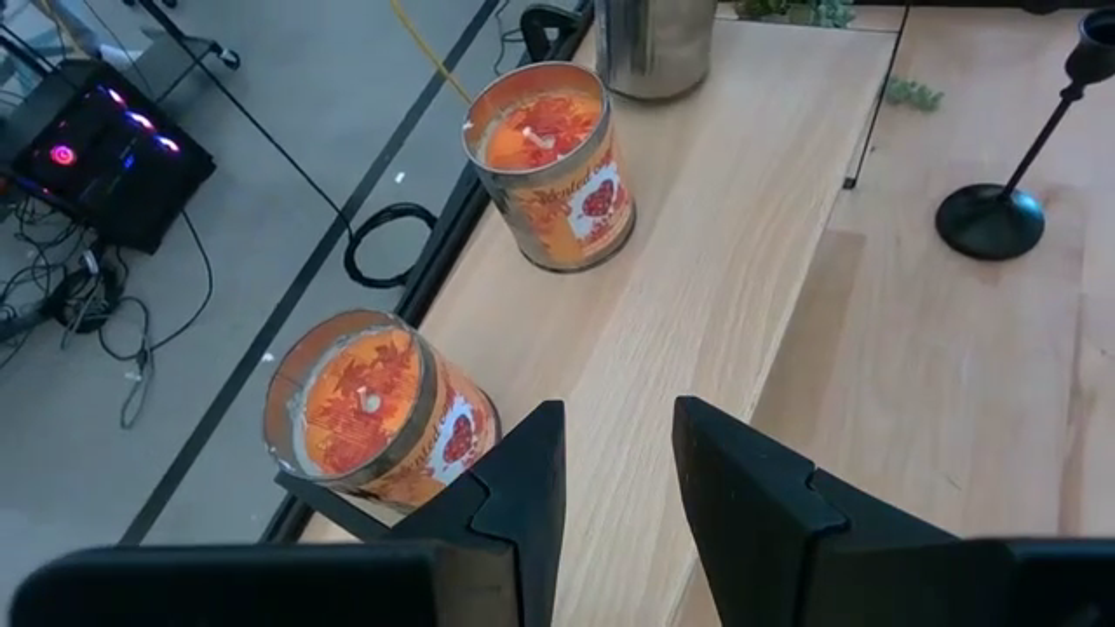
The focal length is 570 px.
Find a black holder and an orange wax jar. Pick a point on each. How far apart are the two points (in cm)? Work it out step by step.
Black holder: at (988, 215), depth ~ 42.6 cm
Orange wax jar: at (380, 420), depth ~ 24.1 cm
Offset across the image ~ 42.1 cm
Depth offset = 42.6 - 24.1 = 18.5 cm
Total distance = sqrt(offset across the image**2 + depth offset**2) = sqrt(42.1**2 + 18.5**2) = 46.0 cm
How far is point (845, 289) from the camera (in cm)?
44.3
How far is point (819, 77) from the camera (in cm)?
35.7
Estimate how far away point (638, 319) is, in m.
0.310
